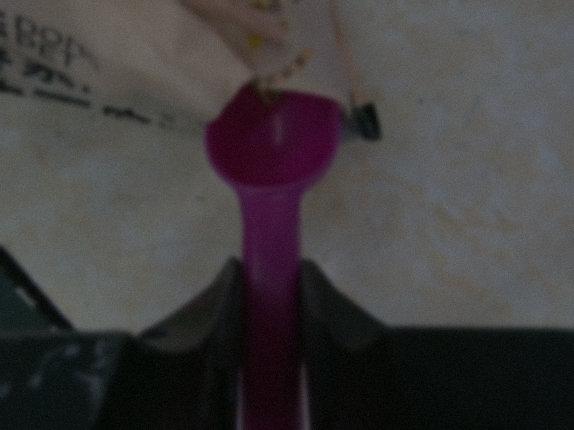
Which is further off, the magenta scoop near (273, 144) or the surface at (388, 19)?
the surface at (388, 19)
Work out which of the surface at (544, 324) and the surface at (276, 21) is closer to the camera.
the surface at (276, 21)
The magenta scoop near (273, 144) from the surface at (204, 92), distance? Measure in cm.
4 centimetres
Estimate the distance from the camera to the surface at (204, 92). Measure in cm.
14 centimetres
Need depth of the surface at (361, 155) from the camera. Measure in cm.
25 centimetres
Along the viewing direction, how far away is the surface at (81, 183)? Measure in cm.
25 centimetres
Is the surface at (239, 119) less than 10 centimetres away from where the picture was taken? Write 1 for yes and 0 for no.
0
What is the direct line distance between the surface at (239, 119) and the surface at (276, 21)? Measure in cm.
5 centimetres
